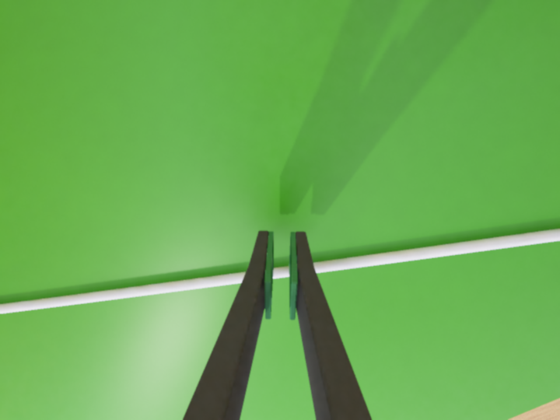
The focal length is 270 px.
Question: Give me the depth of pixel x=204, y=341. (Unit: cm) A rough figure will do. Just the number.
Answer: 20

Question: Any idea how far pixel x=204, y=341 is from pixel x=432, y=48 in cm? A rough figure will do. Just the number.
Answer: 21

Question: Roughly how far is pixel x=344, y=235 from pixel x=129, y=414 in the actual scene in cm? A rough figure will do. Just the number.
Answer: 30

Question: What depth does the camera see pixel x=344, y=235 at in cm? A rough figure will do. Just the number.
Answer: 14

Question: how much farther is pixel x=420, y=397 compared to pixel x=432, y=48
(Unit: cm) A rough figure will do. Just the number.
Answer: 15

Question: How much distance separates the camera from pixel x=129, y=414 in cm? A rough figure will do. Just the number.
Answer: 27

